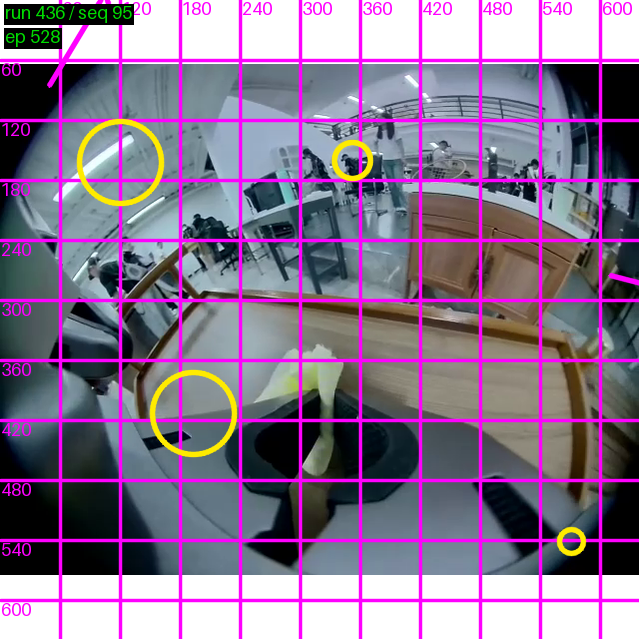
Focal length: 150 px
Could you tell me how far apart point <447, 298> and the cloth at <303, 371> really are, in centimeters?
108.8 cm
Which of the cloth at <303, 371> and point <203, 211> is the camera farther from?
point <203, 211>
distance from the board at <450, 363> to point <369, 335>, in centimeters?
7.1 cm
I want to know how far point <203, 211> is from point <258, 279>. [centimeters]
405.8 cm
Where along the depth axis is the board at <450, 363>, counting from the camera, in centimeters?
9.6 cm
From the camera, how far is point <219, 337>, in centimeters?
19.8 cm
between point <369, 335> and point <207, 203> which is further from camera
point <207, 203>
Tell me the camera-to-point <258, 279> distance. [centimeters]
199.4 cm
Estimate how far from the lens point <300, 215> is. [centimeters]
87.8 cm
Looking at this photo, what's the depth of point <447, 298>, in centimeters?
82.5 cm
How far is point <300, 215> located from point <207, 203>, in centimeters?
495.8 cm
